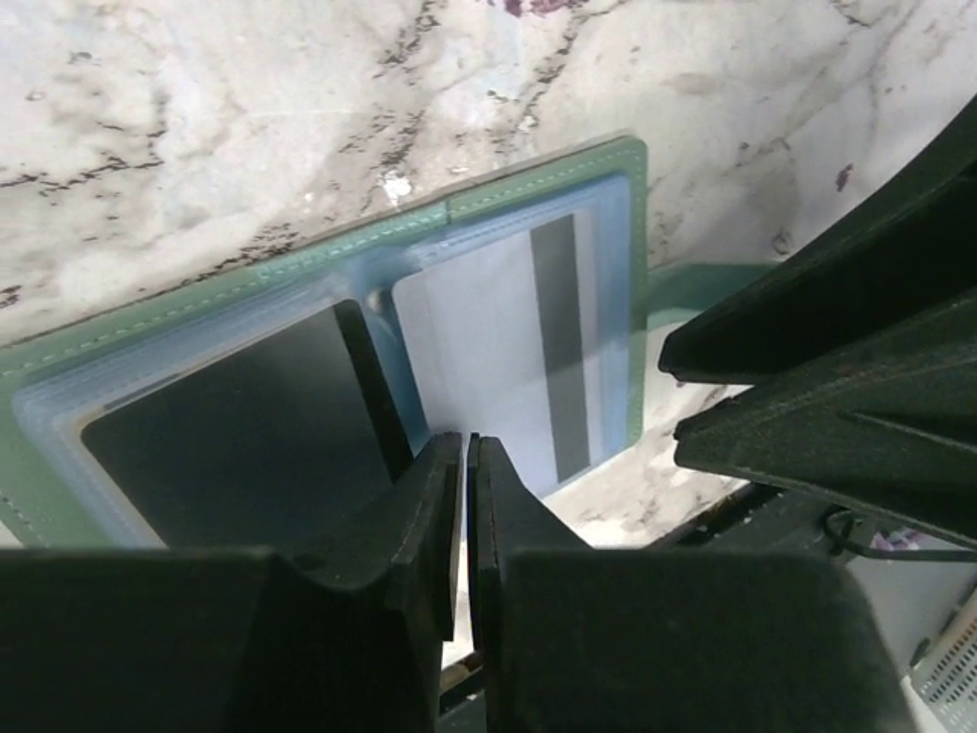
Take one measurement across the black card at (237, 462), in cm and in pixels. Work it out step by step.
Physical size ≈ 5.6 cm
Opposite edges: (138, 510), (387, 390)
Size in the image = √((387 - 138)² + (510 - 390)²) = 276 px
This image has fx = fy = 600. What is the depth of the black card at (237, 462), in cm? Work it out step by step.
Depth = focal length × physical size / size in the image = 600 × 5.6 / 276 = 12.2 cm
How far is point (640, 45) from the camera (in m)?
0.143
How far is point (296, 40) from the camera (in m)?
0.106
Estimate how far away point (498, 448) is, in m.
0.130
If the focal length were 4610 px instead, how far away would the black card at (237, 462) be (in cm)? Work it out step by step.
Depth = focal length × physical size / size in the image = 4610 × 5.6 / 276 = 93.5 cm
